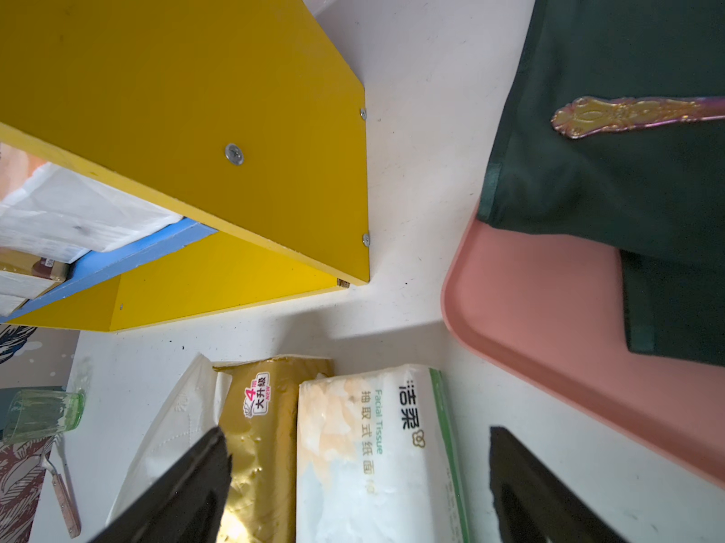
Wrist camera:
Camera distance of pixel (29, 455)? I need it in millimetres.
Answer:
546 mm.
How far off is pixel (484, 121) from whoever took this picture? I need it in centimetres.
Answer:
23.5 cm.
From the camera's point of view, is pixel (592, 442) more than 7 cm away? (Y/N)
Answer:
Y.
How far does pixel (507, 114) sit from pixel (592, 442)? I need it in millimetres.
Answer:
182 mm.
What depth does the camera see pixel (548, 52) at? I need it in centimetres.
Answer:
20.0 cm.
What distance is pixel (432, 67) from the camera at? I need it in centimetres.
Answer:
27.3 cm.
